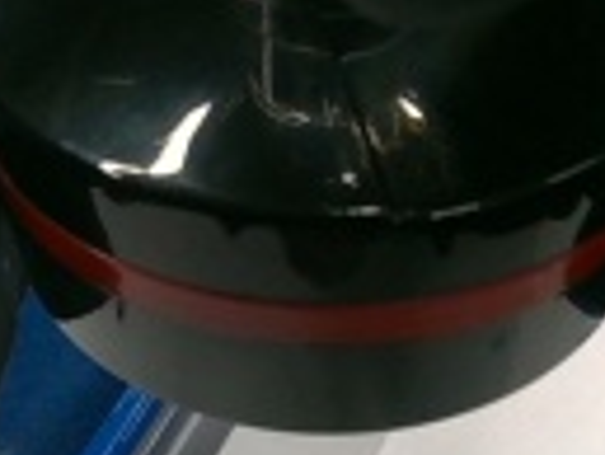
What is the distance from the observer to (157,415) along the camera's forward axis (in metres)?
0.191

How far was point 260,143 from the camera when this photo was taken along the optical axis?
2.94 inches

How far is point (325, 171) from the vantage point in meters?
0.073

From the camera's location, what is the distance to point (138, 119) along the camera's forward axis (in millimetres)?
76

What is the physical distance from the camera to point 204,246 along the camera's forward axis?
76 mm

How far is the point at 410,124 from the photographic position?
7.6cm

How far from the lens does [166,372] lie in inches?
3.48

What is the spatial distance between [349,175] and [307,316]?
0.012 meters

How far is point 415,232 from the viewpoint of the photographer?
0.073 metres

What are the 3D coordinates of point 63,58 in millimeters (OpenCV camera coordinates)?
(-19, -14, 80)

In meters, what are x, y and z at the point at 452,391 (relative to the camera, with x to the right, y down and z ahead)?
(0.012, 0.014, 0.087)

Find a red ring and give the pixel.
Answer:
(330, 321)
